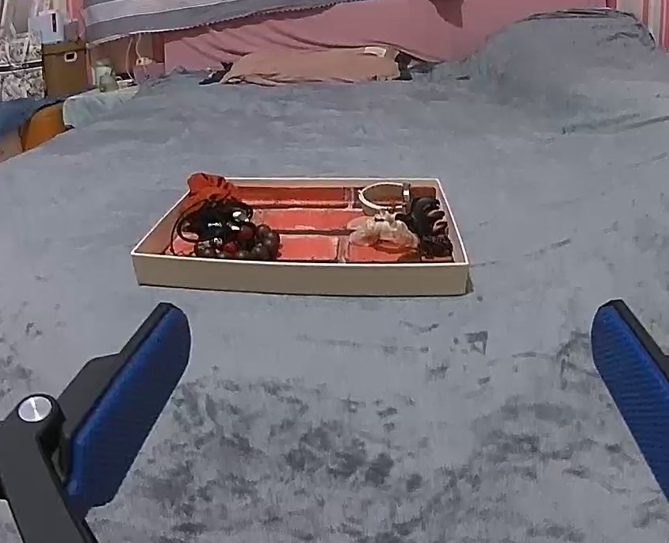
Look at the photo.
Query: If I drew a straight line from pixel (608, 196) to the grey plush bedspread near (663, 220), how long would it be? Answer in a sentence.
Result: I get 4.4 inches.
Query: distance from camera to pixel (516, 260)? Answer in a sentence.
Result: It's roughly 19.4 inches from the lens.
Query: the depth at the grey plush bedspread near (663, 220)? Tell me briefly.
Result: 18.4 inches from the camera.
